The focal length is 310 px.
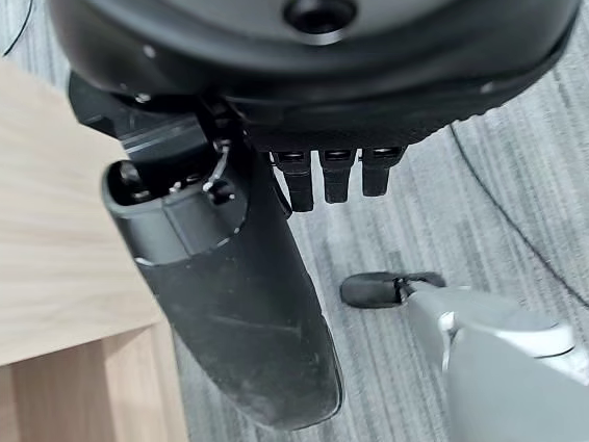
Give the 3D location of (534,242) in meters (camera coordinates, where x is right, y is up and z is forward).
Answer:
(0.427, -0.039, 0.553)

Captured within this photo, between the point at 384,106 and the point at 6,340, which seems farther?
the point at 6,340

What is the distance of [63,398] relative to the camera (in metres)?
0.58

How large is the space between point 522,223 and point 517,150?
135mm

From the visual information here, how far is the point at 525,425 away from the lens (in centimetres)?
16.6

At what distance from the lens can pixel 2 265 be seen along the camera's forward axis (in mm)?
386

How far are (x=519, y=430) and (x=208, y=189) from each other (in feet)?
0.69

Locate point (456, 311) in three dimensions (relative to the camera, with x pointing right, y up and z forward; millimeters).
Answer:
(169, -95, 325)

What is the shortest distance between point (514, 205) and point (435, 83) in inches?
25.27

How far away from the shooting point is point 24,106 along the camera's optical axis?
1.551 feet

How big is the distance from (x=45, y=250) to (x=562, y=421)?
57.1 cm

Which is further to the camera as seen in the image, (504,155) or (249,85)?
(504,155)

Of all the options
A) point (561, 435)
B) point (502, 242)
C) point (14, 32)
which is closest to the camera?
point (561, 435)

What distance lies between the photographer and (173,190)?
63 mm

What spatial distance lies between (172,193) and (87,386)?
703 mm

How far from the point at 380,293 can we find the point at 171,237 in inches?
20.95

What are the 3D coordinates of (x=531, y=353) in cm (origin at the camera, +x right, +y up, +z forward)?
(18.9, -10.5, 24.5)

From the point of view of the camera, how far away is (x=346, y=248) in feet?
2.02

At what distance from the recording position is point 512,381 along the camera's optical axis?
0.20 meters

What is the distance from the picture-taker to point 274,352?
3.06 inches

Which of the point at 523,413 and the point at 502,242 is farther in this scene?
the point at 502,242

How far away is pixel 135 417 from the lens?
1.854ft

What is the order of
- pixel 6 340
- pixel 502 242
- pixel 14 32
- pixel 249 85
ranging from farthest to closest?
pixel 14 32
pixel 502 242
pixel 6 340
pixel 249 85
